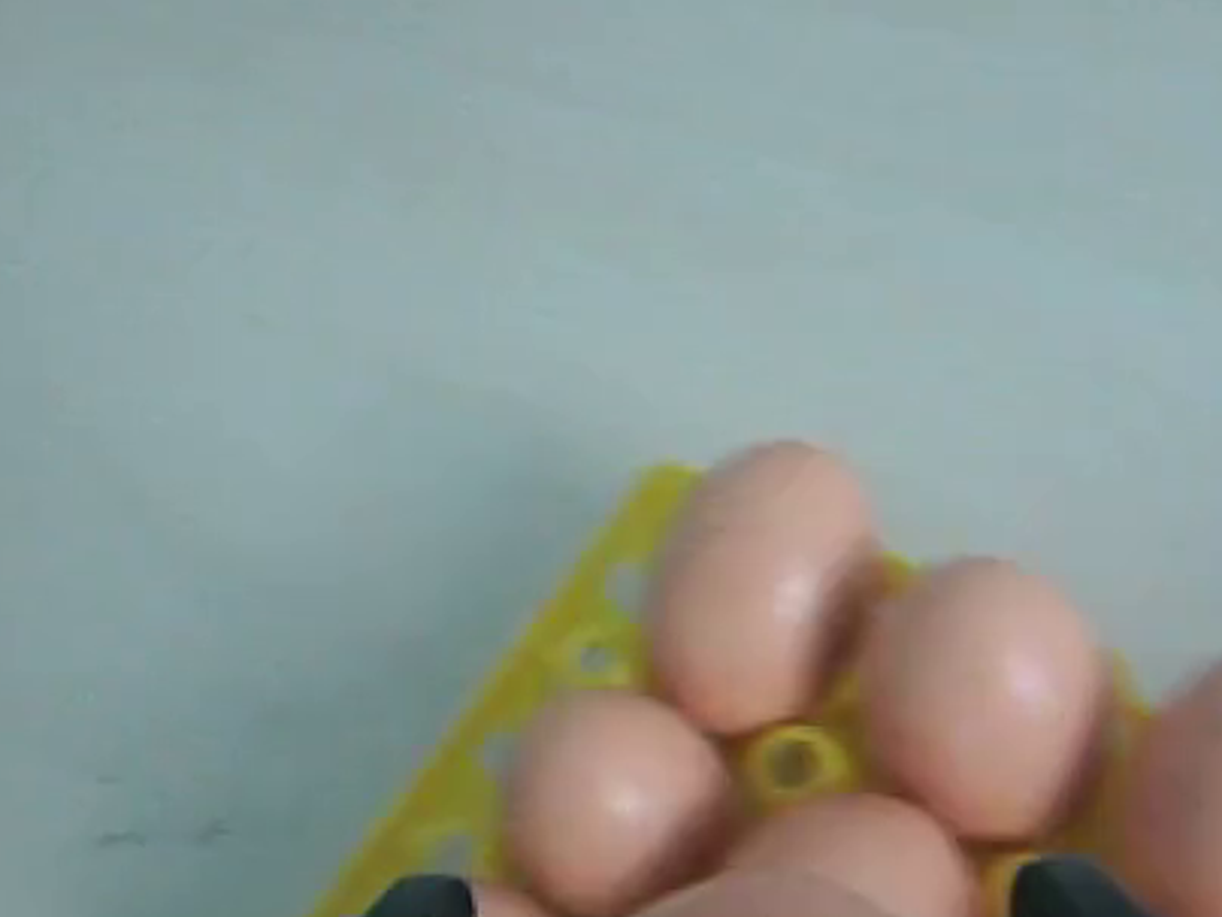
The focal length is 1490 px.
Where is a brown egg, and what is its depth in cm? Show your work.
Pixel: (984, 682)
Edges: (892, 602), (1074, 784)
Size in pixels = √((1074 − 892)² + (784 − 602)²) = 257 px
True size ≈ 4.1 cm
Depth = focal length × true size / size in pixels = 1490 × 4.1 / 257 = 23.8 cm
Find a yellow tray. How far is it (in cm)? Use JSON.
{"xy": [582, 640], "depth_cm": 29.1}
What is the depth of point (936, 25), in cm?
42.0
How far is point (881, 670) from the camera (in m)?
0.247
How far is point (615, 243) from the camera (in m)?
0.414
